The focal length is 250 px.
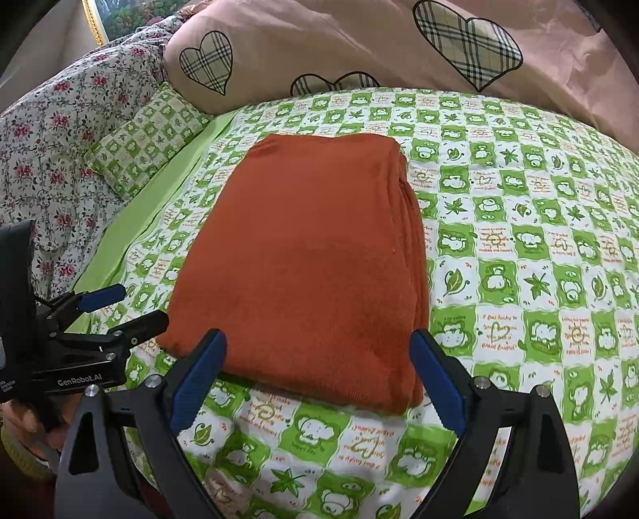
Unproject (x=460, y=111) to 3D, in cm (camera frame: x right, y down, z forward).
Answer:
(23.0, -24.8, 29.1)

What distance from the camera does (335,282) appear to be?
176 millimetres

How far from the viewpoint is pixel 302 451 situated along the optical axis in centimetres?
13.6

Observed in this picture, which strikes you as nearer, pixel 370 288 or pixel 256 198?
pixel 370 288

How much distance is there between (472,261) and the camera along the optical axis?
18.8cm

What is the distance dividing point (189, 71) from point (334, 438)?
793 mm

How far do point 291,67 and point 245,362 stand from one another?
528mm

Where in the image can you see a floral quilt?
(52,132)

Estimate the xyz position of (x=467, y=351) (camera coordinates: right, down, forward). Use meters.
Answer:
(0.106, 0.061, 0.144)

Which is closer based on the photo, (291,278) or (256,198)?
(291,278)

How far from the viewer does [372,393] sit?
0.14m

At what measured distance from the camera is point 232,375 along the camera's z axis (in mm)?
184

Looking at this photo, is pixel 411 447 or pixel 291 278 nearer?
pixel 411 447

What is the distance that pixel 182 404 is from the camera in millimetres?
63

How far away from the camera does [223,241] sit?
0.23 m

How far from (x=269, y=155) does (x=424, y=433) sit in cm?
35.3

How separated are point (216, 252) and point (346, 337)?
0.489 feet

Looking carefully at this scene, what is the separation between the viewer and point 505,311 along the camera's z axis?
147 mm
